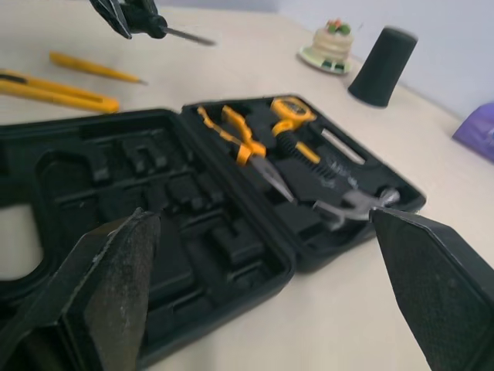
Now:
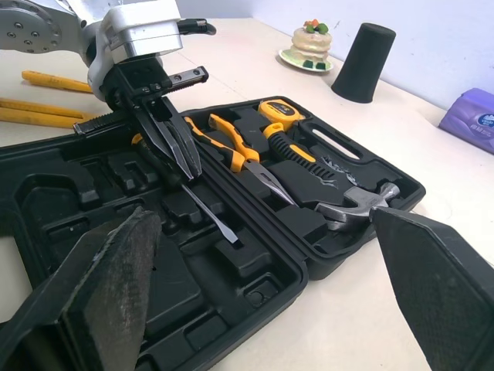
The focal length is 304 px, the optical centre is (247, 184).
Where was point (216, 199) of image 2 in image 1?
[218, 188]
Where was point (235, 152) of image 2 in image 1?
[242, 146]
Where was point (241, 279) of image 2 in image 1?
[232, 265]
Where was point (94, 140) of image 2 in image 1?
[111, 123]
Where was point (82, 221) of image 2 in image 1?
[92, 197]
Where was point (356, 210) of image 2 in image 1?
[352, 212]
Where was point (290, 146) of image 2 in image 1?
[296, 145]
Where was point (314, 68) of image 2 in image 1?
[332, 68]
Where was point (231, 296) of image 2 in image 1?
[221, 279]
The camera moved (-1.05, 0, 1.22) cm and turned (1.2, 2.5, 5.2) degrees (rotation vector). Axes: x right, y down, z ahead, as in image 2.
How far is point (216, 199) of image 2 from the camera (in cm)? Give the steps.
Same point in image 1: (218, 188)
Lens distortion: small
With the camera's turn undone = (218, 188) rotated by (-1.2, -2.5, -5.2) degrees = (205, 198)
Disparity in x = 205 − 216 = -11 px
Pixels from centre = 205 − 247 = -42 px
Depth = (focal length × move right − pixels from centre × move ahead) ÷ disparity = (304 × (-1.05) − (-42) × 1.22) ÷ (-11) = (-319.2 − (-51.24)) ÷ (-11) = -267.96 ÷ (-11) = 24.4 cm
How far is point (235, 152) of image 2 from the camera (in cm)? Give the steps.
Same point in image 1: (242, 146)
Lens distortion: small
With the camera's turn undone = (242, 146) rotated by (-1.2, -2.5, -5.2) degrees = (226, 154)
Disparity in x = 226 − 235 = -9 px, too small to triangulate
Estimated depth ≈ 29.4 cm
